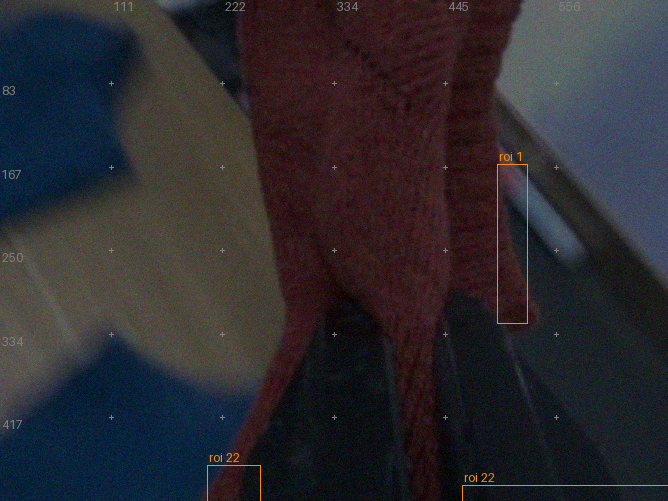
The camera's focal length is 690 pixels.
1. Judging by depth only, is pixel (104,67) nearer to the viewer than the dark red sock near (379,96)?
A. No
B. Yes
A. No
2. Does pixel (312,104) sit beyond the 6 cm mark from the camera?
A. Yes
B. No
A. Yes
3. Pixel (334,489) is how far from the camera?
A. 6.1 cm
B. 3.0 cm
A. 6.1 cm
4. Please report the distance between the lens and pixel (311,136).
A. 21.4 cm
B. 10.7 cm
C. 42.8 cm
B. 10.7 cm
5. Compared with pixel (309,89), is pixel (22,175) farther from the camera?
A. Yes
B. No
A. Yes
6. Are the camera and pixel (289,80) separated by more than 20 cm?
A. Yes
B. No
B. No
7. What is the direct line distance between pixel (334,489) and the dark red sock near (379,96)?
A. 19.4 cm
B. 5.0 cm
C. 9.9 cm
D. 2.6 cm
B. 5.0 cm
